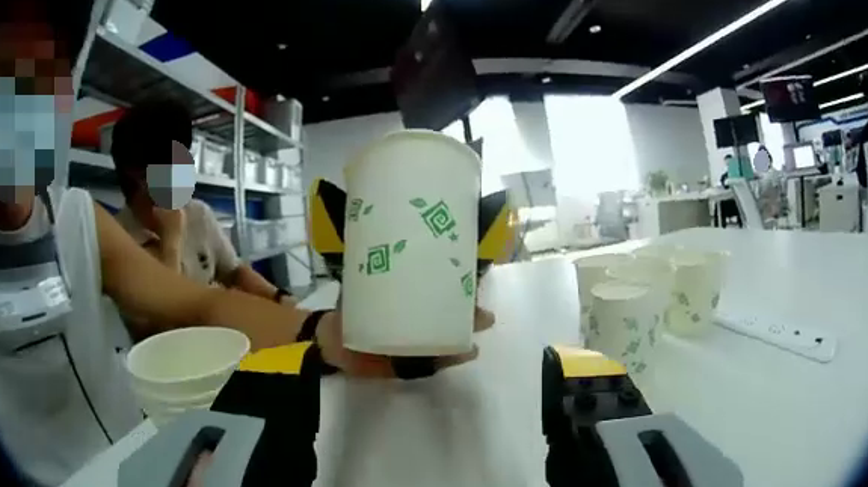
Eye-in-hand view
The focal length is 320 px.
Which direction, right or left, would you tug the white strip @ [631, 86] to get it nearer the middle of the image?
[A] right
[B] left
B
From the camera's view, which of the two is not the leftmost: the white strip or the paper cup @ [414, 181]?
[A] the paper cup
[B] the white strip
B
Would a stick that only spans the distance from the camera to the white strip be long enough to touch the paper cup from the camera?
[A] yes
[B] no
A
